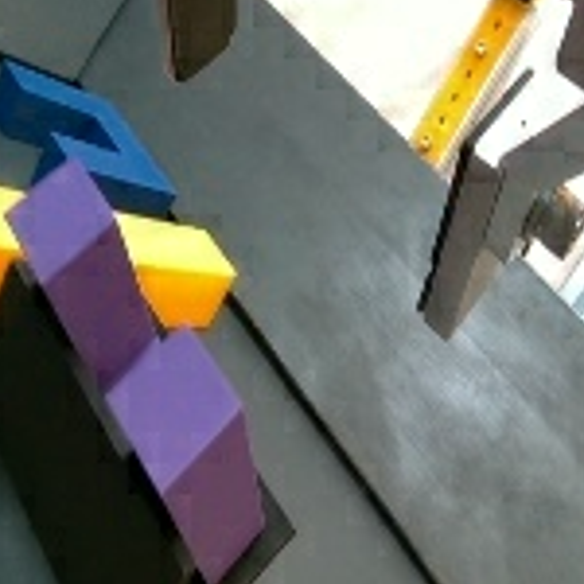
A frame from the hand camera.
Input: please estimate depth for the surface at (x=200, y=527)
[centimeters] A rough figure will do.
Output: Depth: 20 centimeters.
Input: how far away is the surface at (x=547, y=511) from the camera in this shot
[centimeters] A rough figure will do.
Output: It's roughly 40 centimeters from the lens.
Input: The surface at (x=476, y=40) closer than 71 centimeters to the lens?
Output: yes
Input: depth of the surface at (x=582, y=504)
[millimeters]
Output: Around 408 millimeters.
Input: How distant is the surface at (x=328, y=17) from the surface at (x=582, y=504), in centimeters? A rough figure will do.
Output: The distance is about 45 centimeters.
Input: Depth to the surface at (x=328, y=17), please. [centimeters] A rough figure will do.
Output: 67 centimeters from the camera.
